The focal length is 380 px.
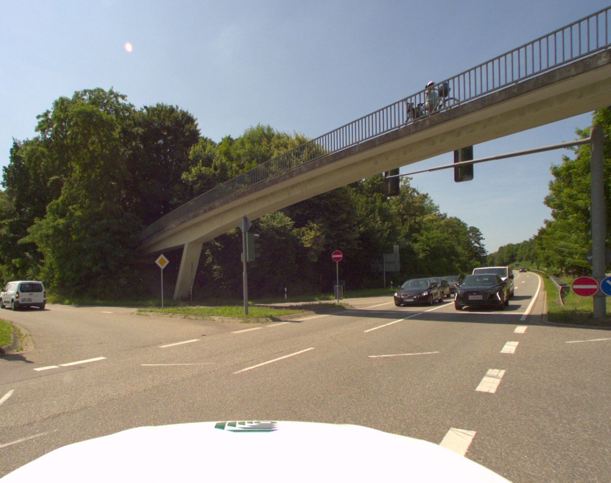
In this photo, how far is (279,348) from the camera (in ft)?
28.4

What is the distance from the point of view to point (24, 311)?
773 inches

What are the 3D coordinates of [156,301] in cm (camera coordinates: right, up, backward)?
(-1130, -435, -2691)

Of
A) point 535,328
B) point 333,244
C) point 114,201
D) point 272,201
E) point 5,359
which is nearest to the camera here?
point 5,359

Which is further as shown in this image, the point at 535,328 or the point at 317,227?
the point at 317,227

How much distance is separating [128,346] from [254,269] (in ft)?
67.8

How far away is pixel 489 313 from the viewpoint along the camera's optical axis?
1578 cm

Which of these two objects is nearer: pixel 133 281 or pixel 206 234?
pixel 206 234

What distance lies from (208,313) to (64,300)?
18.5 meters

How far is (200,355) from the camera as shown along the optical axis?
7804 mm

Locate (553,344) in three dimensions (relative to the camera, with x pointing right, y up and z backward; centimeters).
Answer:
(489, -210, -853)

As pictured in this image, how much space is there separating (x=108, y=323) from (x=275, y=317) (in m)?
6.81

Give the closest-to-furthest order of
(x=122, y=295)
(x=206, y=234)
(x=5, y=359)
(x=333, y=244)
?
(x=5, y=359) → (x=206, y=234) → (x=122, y=295) → (x=333, y=244)

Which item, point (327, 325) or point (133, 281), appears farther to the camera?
point (133, 281)

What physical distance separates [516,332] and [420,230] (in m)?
61.3

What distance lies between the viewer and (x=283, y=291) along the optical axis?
107ft

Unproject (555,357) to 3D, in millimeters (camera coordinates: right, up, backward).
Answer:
(4231, -2015, -7296)

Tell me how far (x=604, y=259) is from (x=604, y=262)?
41cm

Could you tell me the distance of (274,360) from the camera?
7.21 m

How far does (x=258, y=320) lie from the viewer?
14371 millimetres

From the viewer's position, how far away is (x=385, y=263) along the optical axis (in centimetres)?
4627

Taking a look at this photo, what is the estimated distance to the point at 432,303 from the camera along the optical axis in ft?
68.2

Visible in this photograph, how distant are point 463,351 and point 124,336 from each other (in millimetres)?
9014
